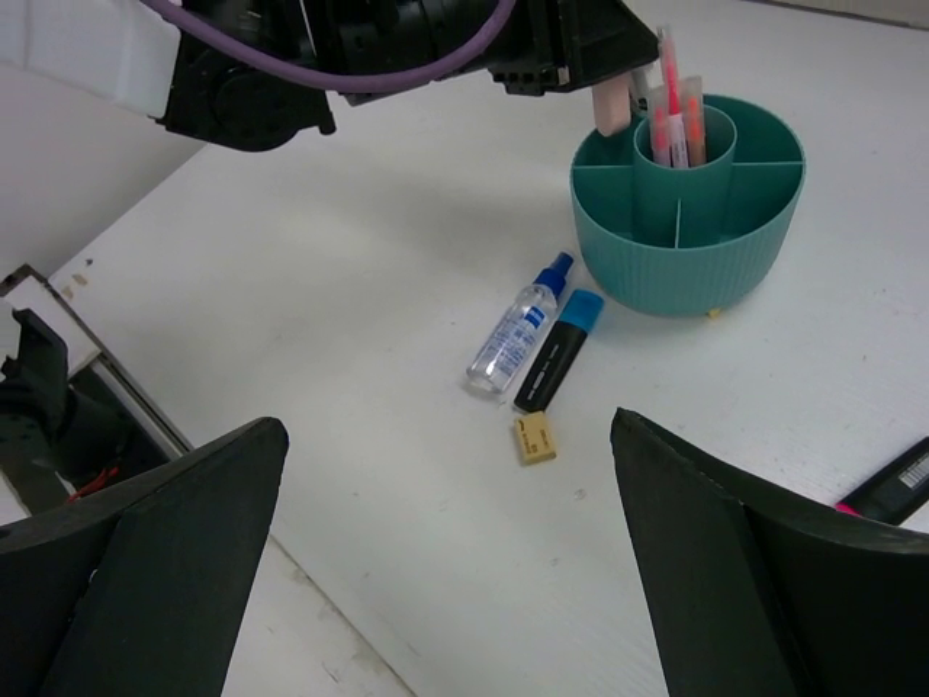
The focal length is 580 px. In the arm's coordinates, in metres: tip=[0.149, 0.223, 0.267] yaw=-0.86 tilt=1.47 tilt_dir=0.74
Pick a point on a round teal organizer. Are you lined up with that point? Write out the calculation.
Round teal organizer: pixel (688, 267)
Spot straight below the gripper: (561, 604)
Gap right in the image: about 0.108 m
Gap up in the image: about 0.178 m
Image right, in the arm's axes = (cos(yaw), sin(yaw)) = (cos(-0.86), sin(-0.86)) = (0.652, -0.758)
Image up, in the arm's axes = (-sin(yaw), cos(yaw)) = (0.758, 0.652)
Move = gap right * image right + gap up * image up = 0.108 * (0.652, -0.758) + 0.178 * (0.758, 0.652) = (0.205, 0.034) m
New position = tip + move = (0.149, 0.223) + (0.205, 0.034) = (0.354, 0.257) m
Length of the move = sqrt(0.205^2 + 0.034^2) = 0.208 m
Lined up (within 0.02 m)? 0.208 >= 0.02, so no
